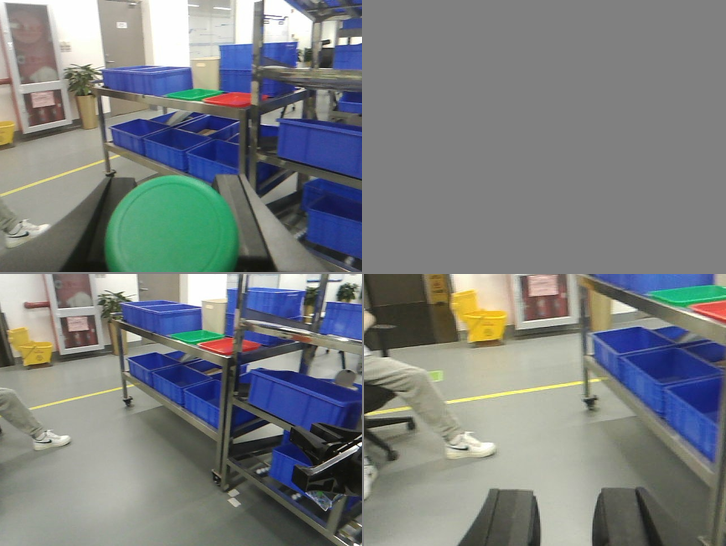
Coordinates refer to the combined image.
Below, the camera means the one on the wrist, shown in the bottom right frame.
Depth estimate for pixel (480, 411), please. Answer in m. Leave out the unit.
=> 2.920
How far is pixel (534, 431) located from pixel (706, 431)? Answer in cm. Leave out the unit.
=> 130.8
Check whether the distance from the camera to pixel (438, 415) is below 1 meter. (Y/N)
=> N
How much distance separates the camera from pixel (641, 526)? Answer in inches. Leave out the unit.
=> 4.2
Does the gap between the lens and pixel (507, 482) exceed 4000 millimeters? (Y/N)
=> N
